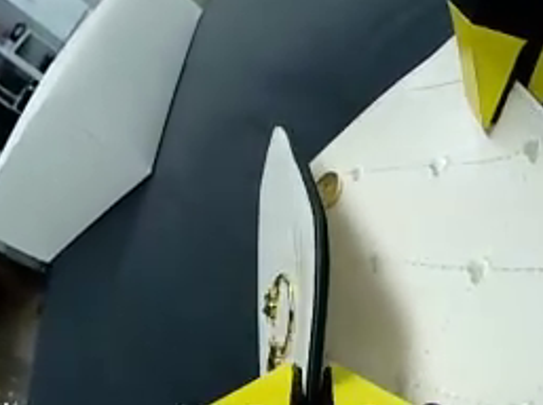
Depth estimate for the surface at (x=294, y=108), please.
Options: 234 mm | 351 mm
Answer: 351 mm
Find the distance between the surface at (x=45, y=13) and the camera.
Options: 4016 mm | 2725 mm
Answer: 4016 mm
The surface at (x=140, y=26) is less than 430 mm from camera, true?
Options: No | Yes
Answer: No
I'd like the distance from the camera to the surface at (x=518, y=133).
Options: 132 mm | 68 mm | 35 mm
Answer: 132 mm
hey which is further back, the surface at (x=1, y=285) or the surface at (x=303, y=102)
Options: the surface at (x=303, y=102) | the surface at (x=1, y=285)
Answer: the surface at (x=1, y=285)
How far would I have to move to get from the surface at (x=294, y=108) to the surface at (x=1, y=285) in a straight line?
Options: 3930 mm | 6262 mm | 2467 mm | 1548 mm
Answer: 3930 mm
